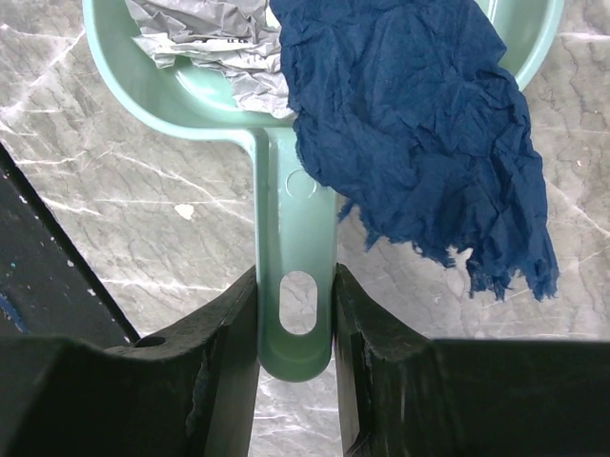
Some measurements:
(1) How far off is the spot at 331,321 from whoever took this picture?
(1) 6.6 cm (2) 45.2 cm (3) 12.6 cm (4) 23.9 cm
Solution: (3) 12.6 cm
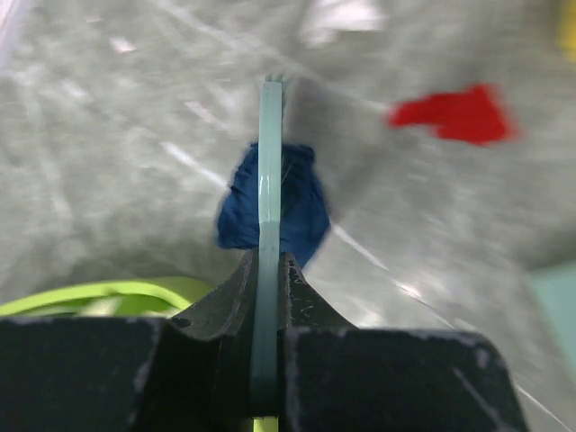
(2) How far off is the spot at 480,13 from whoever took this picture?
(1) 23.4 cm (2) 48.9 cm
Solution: (1) 23.4 cm
